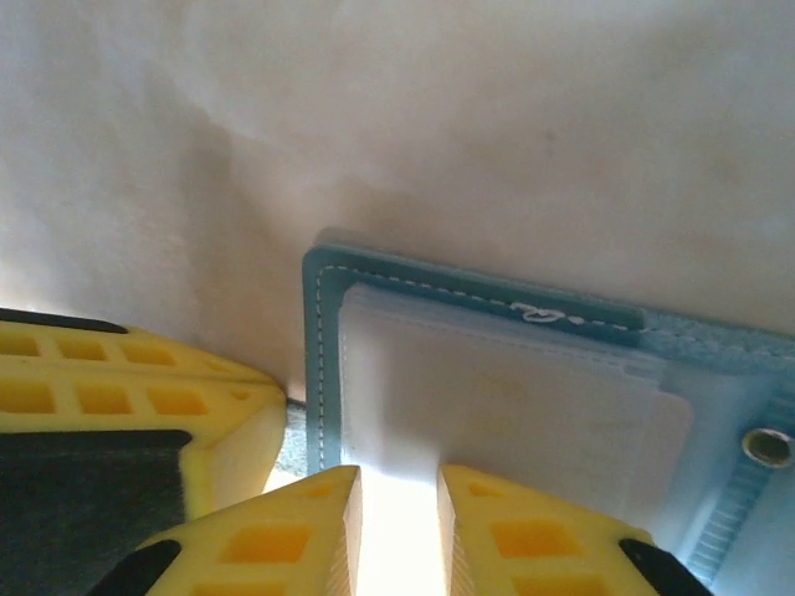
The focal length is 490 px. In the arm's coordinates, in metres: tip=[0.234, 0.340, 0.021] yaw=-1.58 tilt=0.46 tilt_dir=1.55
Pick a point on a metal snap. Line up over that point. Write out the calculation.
Metal snap: at (767, 445)
Where the gripper would land: (411, 470)
Gap right in the image ≈ 0.053 m
Gap up in the image ≈ 0.024 m
Image right, in the arm's axes = (cos(yaw), sin(yaw)) = (cos(-1.58), sin(-1.58)) = (-0.009, -1.000)
Image up, in the arm's axes = (-sin(yaw), cos(yaw)) = (1.000, -0.009)
Move = gap right × image right + gap up × image up = 0.053 × (-0.009, -1.000) + 0.024 × (1.000, -0.009) = (0.024, -0.053) m
Target = tip + move = (0.234, 0.340) + (0.024, -0.053) = (0.258, 0.287) m
Distance to move = √(0.024² + (-0.053)²) = 0.058 m
Lined up before the move (within 0.02 m)? 0.058 ≥ 0.02, so no
